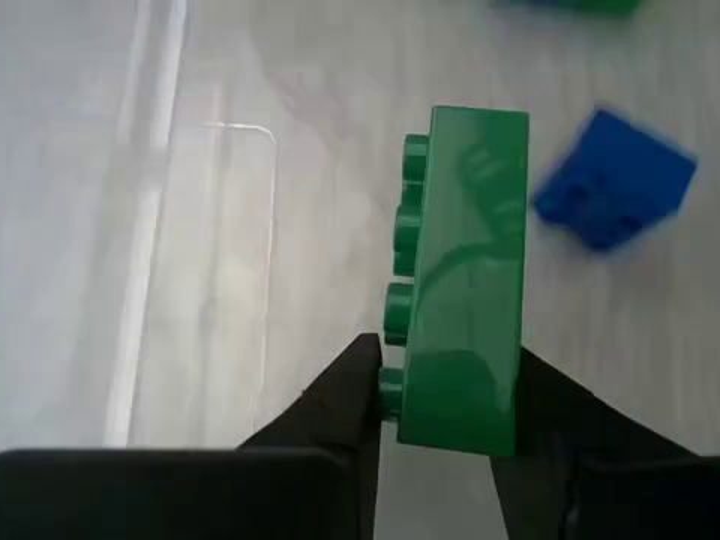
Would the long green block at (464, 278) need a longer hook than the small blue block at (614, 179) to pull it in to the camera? No
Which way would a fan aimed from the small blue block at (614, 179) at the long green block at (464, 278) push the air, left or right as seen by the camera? Left
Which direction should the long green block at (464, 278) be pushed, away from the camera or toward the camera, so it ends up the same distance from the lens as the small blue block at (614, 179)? Away from the camera
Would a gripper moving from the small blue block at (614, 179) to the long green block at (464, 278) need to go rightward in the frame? No
